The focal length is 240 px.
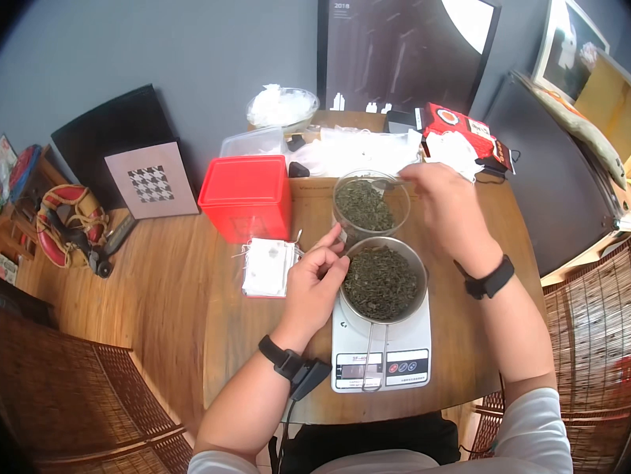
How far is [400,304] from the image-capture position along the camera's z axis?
30.0 centimetres

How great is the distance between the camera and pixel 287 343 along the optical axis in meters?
0.285

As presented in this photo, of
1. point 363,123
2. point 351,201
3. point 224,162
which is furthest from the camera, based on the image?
point 363,123

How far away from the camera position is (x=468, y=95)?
722mm

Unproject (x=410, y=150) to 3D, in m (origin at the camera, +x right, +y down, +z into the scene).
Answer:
(0.189, -0.173, 0.439)

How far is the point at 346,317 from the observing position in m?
0.340

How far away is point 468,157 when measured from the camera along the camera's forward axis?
0.417m

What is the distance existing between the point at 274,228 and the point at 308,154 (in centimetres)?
17.2

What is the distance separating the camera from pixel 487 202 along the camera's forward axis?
45.4 centimetres

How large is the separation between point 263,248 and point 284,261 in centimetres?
3.9

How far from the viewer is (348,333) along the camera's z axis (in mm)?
334

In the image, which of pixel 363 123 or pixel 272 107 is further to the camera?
pixel 363 123

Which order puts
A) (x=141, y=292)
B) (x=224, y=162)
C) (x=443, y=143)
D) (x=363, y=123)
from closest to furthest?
(x=224, y=162) < (x=443, y=143) < (x=363, y=123) < (x=141, y=292)

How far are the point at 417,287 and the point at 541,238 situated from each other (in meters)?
0.948

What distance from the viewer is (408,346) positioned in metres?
0.318

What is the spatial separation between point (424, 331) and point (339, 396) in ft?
0.533

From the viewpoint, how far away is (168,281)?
1067 mm

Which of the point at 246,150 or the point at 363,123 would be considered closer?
the point at 246,150

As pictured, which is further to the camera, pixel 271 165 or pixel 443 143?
pixel 443 143

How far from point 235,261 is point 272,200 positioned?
5.68 inches

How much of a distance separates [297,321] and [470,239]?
22.4 cm

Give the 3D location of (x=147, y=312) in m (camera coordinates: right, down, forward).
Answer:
(-0.854, 0.380, 0.974)

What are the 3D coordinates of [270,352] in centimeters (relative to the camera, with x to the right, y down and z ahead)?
(-5.8, 14.6, 28.1)
